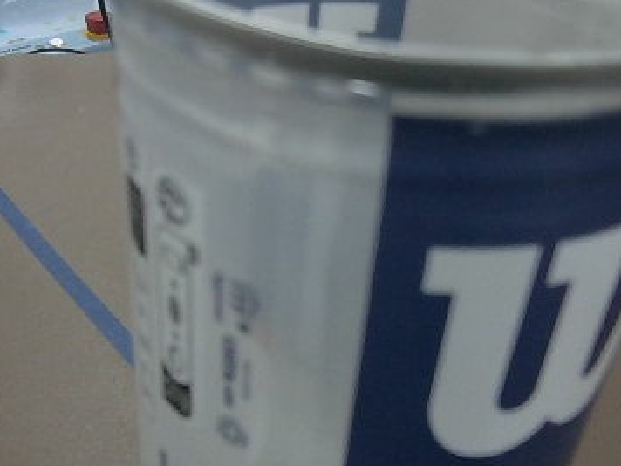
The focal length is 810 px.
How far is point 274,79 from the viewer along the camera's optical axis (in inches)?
2.89

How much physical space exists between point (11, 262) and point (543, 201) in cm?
35.2

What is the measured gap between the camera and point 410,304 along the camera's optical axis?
82mm

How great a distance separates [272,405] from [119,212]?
1.158 ft

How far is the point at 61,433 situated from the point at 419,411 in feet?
0.80

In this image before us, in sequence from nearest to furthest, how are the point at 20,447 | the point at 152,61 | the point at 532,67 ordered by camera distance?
the point at 532,67 → the point at 152,61 → the point at 20,447

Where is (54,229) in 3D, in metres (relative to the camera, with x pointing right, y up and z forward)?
(-0.132, 0.002, 0.414)

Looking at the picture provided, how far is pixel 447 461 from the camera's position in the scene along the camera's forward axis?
95 mm

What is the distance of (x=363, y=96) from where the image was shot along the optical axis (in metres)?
0.07

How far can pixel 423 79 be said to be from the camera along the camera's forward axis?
0.236 feet

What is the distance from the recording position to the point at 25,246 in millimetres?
400

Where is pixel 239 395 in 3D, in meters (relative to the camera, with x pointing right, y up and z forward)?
(-0.008, -0.019, 0.096)

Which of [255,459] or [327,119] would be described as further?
[255,459]

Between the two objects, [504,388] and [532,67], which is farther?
[504,388]

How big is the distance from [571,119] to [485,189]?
0.01 metres

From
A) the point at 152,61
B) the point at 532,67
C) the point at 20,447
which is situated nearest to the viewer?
the point at 532,67

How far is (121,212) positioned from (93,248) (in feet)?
0.12

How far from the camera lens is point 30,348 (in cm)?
33.9

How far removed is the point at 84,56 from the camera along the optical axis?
0.60m

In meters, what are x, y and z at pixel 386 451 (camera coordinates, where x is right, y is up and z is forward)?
(0.009, -0.025, 0.094)

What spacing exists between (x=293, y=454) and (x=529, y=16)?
0.08 metres

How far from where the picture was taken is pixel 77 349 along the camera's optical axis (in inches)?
13.41
